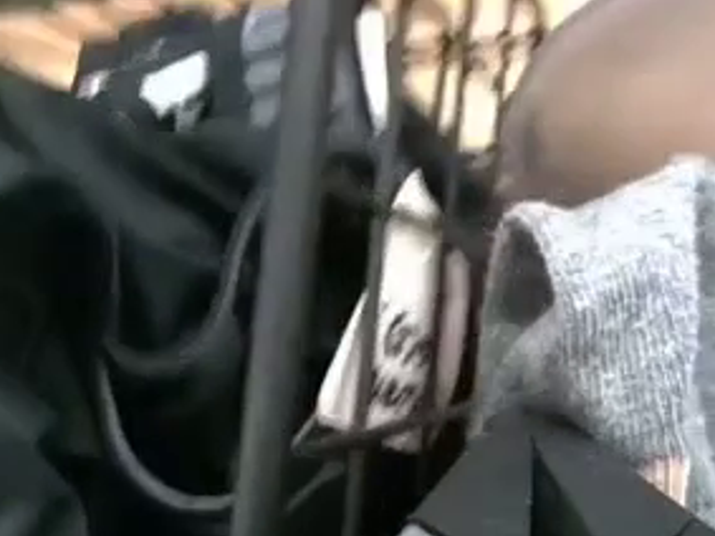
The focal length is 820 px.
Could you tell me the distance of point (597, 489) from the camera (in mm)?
78

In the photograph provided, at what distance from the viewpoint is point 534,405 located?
103 millimetres

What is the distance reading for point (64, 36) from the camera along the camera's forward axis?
282 mm

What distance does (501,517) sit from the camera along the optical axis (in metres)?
0.073
